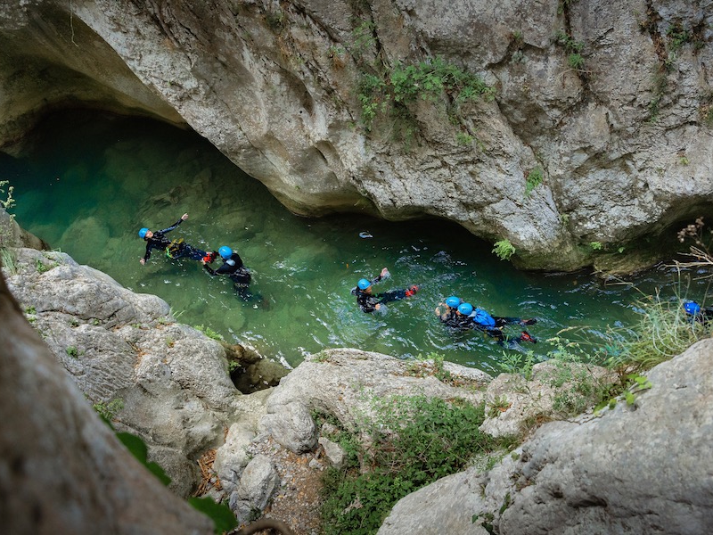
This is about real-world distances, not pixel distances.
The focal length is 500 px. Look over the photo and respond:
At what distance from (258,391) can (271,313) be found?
2453 millimetres

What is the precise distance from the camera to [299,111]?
9238 mm

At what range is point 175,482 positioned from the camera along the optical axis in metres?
6.43

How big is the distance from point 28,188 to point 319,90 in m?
9.51

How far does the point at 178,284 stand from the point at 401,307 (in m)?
4.82

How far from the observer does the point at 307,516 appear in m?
6.25

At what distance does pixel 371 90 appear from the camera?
27.4 feet

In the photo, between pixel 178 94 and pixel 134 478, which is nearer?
pixel 134 478

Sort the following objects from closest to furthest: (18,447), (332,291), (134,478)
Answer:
(18,447) → (134,478) → (332,291)

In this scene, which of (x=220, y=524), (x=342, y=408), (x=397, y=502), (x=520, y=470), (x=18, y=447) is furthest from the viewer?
(x=342, y=408)

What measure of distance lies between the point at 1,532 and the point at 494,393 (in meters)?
6.30

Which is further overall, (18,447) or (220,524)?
(220,524)

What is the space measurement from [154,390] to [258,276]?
162 inches

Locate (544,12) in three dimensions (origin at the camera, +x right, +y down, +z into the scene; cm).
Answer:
(284, -383, 751)

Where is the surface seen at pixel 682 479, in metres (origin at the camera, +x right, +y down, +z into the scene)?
(1.96, 1.27, 2.98)

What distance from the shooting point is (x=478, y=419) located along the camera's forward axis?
6267 millimetres

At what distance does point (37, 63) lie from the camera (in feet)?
40.2

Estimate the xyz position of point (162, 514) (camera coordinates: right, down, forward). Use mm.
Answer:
(-612, 778, 1605)

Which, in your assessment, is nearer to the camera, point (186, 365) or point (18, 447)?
point (18, 447)

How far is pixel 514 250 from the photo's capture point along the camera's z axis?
925 centimetres

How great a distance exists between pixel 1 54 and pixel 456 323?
38.8 feet

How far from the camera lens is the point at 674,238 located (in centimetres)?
940

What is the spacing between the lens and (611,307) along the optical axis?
9236 millimetres
